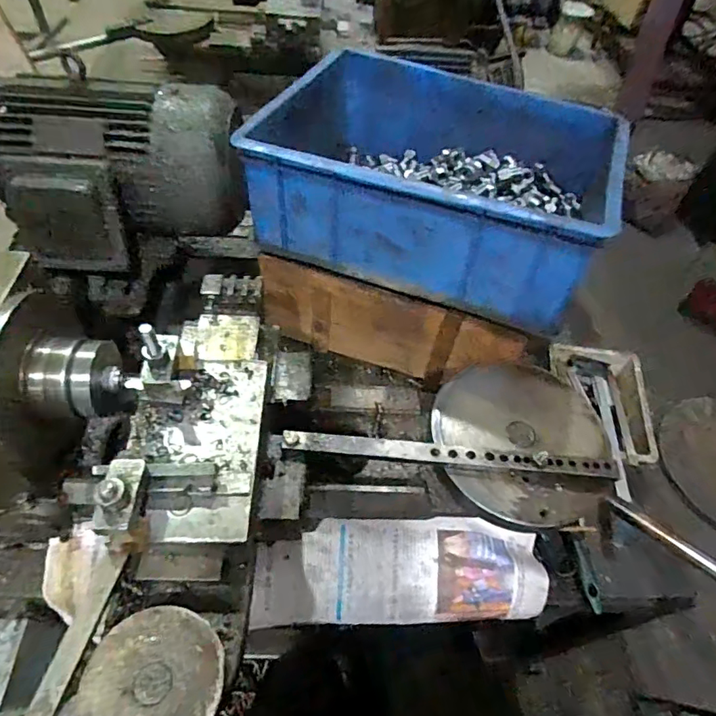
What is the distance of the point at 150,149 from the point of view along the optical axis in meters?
0.62

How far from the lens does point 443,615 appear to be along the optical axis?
557 millimetres

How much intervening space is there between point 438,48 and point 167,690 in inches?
38.76

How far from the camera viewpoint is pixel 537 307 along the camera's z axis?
54.1cm

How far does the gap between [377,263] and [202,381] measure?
0.24 meters

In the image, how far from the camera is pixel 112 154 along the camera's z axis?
613mm

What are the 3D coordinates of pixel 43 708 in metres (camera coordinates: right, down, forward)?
(-0.214, 0.239, 0.346)

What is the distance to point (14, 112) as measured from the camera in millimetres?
605

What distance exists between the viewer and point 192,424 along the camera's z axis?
45.8cm

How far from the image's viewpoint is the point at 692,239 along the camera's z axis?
84.75 inches

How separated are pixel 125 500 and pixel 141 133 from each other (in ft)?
1.51

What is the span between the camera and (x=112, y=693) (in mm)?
363

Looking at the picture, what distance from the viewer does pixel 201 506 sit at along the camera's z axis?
1.362 ft

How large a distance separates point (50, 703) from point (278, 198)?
1.606 feet

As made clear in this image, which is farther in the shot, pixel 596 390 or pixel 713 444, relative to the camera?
pixel 713 444

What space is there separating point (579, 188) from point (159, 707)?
73.1 centimetres

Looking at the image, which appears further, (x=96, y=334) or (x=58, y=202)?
(x=96, y=334)

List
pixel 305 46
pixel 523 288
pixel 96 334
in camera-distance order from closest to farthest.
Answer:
pixel 523 288 < pixel 96 334 < pixel 305 46

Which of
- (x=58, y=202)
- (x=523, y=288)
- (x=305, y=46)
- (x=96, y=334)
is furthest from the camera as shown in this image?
(x=305, y=46)

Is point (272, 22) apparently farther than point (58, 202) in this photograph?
Yes

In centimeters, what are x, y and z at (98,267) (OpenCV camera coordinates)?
(-33.0, -11.5, 64.5)

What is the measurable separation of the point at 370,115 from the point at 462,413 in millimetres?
459

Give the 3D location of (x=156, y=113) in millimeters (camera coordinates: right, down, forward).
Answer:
(-244, -294, 613)
